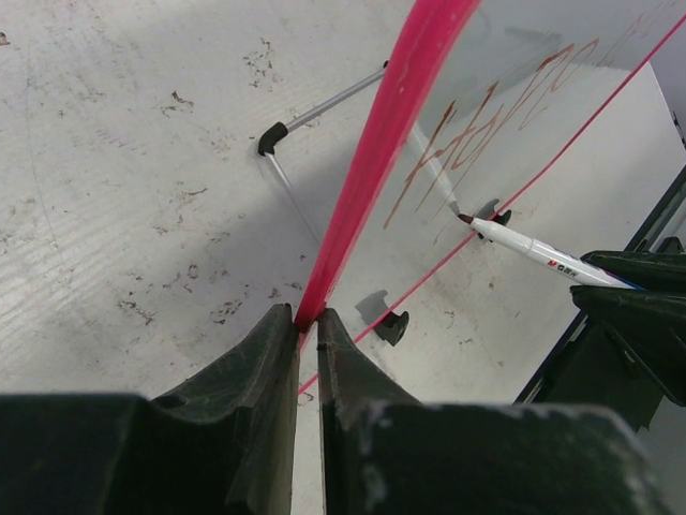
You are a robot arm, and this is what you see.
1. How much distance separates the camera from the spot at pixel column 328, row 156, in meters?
0.341 m
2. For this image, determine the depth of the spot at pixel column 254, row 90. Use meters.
0.315 m
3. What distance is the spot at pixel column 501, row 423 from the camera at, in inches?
1.3 in
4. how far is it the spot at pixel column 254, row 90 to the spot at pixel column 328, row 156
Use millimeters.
69 mm
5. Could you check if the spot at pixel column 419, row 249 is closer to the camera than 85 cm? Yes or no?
yes
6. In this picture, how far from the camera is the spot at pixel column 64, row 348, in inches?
9.4 in
